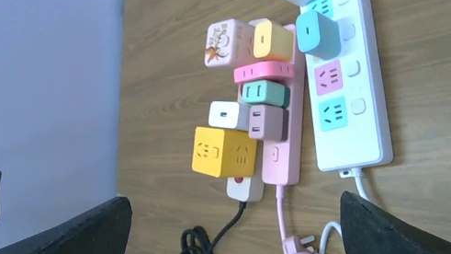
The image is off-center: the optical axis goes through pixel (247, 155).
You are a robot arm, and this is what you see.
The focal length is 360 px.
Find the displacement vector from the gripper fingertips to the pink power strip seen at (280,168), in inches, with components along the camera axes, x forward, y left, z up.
(12.0, -1.8, 0.1)
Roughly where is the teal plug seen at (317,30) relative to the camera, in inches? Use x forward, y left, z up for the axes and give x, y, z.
(14.5, -2.8, 5.0)
